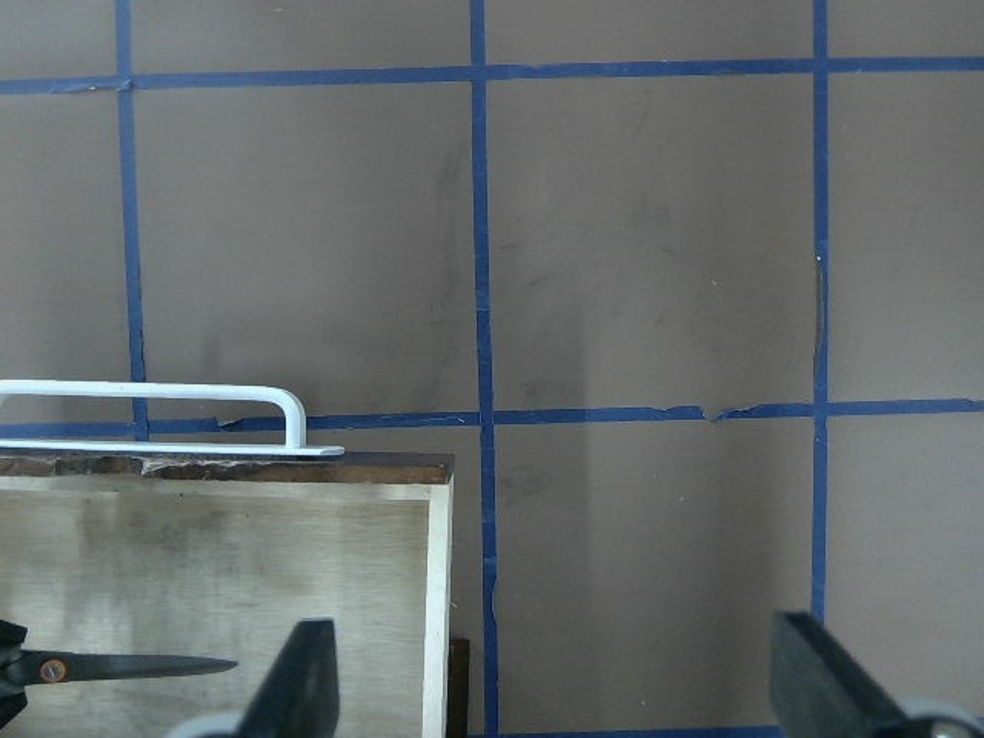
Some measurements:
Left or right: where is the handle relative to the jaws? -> left
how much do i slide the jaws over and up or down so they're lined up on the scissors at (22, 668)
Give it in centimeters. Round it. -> left: 22 / down: 9
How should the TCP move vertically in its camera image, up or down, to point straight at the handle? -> up
